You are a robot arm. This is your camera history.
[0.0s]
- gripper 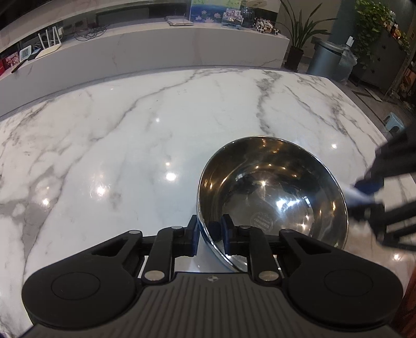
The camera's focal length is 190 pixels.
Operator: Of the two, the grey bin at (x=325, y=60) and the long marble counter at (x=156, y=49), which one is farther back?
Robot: the grey bin
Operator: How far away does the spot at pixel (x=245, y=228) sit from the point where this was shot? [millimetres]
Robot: 101 mm
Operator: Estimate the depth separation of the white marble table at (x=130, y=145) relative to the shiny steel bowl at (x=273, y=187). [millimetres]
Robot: 57 mm
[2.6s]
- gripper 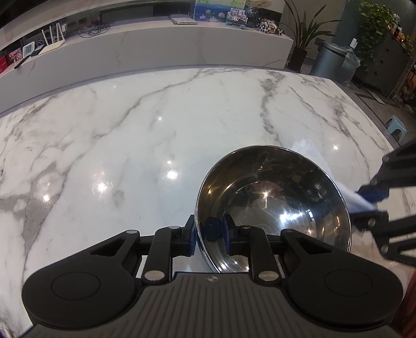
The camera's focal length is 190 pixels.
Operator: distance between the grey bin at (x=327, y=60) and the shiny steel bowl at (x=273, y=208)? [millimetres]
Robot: 1778 mm
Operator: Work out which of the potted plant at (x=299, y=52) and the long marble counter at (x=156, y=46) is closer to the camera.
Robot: the long marble counter
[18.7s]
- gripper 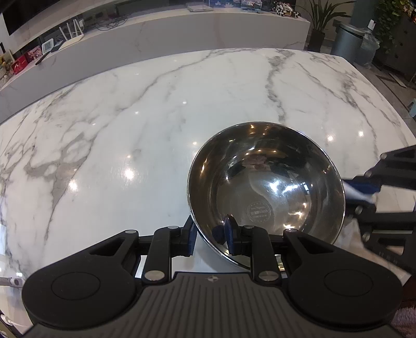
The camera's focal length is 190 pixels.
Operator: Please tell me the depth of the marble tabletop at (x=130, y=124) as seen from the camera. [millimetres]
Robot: 270 mm
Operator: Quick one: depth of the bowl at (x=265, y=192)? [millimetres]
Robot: 183 mm
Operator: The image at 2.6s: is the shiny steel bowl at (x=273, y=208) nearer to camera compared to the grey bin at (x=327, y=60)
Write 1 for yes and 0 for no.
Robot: 1
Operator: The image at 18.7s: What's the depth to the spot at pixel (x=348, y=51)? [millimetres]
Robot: 1122 mm
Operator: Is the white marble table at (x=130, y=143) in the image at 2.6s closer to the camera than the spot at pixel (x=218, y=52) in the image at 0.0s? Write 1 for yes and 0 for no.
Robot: 1
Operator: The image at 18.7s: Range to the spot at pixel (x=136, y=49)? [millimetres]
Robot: 1061 mm
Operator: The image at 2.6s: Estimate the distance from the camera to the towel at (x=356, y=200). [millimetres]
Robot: 142 mm
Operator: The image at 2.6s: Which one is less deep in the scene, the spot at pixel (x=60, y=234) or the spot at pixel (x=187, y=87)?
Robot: the spot at pixel (x=60, y=234)
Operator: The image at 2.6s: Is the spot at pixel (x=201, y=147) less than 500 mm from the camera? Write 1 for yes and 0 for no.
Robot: 1
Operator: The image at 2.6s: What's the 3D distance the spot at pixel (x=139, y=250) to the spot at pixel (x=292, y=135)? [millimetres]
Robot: 287 mm
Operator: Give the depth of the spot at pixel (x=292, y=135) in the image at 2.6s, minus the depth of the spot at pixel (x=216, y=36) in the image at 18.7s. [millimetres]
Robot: -821 mm
